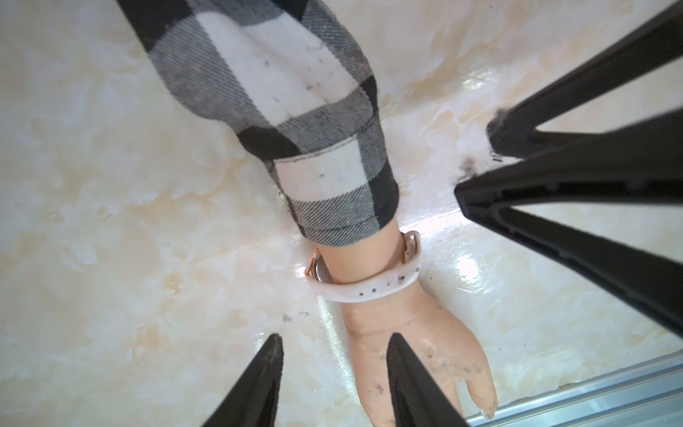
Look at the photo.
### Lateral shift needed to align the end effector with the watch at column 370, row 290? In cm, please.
I'd say 1.6 cm to the right.

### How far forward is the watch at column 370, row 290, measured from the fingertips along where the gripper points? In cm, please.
2.8 cm or so.

